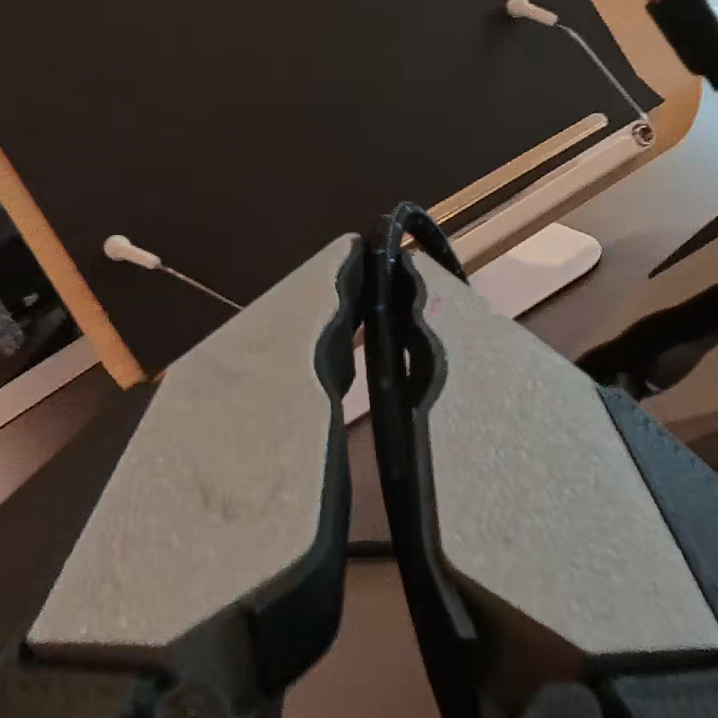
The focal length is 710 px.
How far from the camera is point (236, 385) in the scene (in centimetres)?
9.7

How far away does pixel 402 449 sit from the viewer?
0.12 m

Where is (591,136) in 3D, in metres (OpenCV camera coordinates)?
(0.118, -0.114, 0.347)

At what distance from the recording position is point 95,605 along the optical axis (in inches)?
2.77

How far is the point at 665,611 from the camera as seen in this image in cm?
6.8

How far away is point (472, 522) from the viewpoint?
0.253 ft

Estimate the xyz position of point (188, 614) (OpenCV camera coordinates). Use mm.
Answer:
(-16, 23, 69)

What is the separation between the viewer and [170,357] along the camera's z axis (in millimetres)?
299

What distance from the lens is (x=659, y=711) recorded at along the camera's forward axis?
0.06 m

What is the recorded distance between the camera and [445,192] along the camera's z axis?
1.075 feet

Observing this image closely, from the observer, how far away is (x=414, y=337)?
10.9 centimetres
